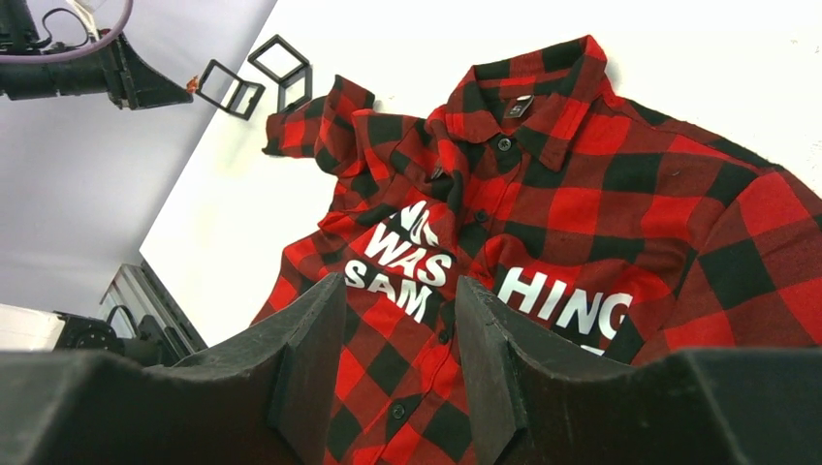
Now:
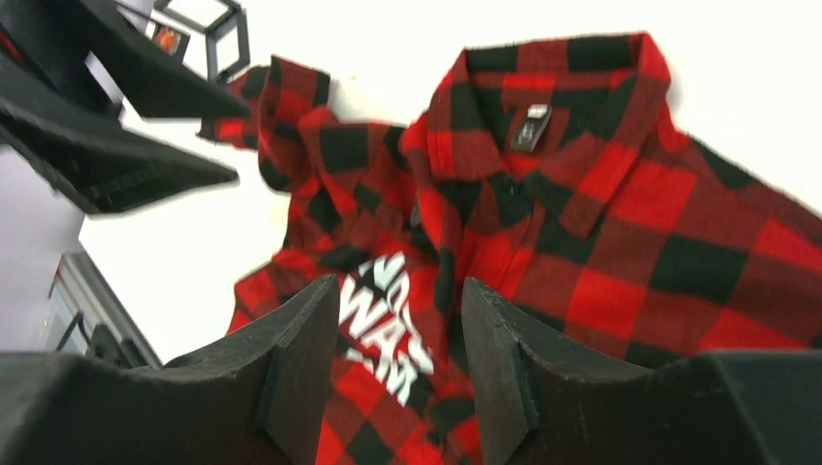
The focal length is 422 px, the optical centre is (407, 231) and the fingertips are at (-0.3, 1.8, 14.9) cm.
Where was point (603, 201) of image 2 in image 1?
[568, 140]
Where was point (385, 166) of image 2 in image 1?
[414, 140]
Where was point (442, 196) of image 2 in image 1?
[455, 146]
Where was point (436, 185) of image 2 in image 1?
[452, 141]
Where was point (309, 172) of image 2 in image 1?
[355, 155]
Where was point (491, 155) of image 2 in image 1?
[491, 124]
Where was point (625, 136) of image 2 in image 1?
[579, 94]
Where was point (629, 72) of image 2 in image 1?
[580, 58]
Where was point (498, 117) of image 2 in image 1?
[497, 106]
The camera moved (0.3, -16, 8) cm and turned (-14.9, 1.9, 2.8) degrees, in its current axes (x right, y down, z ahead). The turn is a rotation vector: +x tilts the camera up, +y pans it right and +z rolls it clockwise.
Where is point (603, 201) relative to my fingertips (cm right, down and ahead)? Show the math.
In image 1: (568, 140)
Lens distortion: small
With the camera's turn undone = (568, 140) rotated by (14.9, -1.9, -2.8) degrees = (559, 9)
Disparity in y = 9 − 201 = -192 px
Pixels from centre = 9 − 231 = -222 px
Depth = (focal length × move down − pixels from centre × move ahead) ÷ disparity = (422 × (-16) − (-222) × 8) ÷ (-192) = (-6752 − (-1776)) ÷ (-192) = -4976 ÷ (-192) = 25.9 cm
Right of the camera = (x − centre x) × depth ÷ focal length = (603 − 407) × 25.9 ÷ 422 = 12.0 cm
Down from the camera = (y − centre y) × depth ÷ focal length = (201 − 231) × 25.9 ÷ 422 = -1.8 cm
From the fingertips = (right, down, depth) − fingertips = (12.0, -1.8, 25.9) − (-0.3, 1.8, 14.9) = (12.3, -3.6, 11.0) cm
Is that point where the fingertips would close? no
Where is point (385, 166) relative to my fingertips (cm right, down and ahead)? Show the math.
In image 1: (414, 140)
Lens distortion: small
With the camera's turn undone = (414, 140) rotated by (14.9, -1.9, -2.8) degrees = (392, 15)
Disparity in y = 15 − 166 = -151 px
Pixels from centre = 15 − 231 = -216 px
Depth = (focal length × move down − pixels from centre × move ahead) ÷ disparity = (422 × (-16) − (-216) × 8) ÷ (-151) = (-6752 − (-1728)) ÷ (-151) = -5024 ÷ (-151) = 33.3 cm
Right of the camera = (x − centre x) × depth ÷ focal length = (385 − 407) × 33.3 ÷ 422 = -1.7 cm
Down from the camera = (y − centre y) × depth ÷ focal length = (166 − 231) × 33.3 ÷ 422 = -5.1 cm
From the fingertips = (right, down, depth) − fingertips = (-1.7, -5.1, 33.3) − (-0.3, 1.8, 14.9) = (-1.4, -6.9, 18.4) cm
Is that point where the fingertips would close? no
